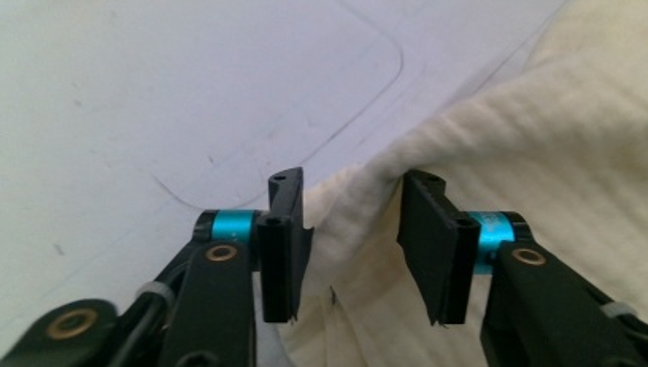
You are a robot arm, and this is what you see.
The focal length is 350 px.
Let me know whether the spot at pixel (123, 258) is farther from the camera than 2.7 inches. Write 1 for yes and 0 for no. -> 1
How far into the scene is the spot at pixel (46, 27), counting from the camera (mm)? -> Roughly 184 millimetres.
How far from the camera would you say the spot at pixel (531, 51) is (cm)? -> Looks like 20.6 centimetres.
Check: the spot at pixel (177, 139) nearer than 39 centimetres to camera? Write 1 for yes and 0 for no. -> 1
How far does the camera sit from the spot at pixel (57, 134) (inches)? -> The camera is 6.1 inches from the spot at pixel (57, 134).
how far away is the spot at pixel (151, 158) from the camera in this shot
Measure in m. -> Roughly 0.152 metres.
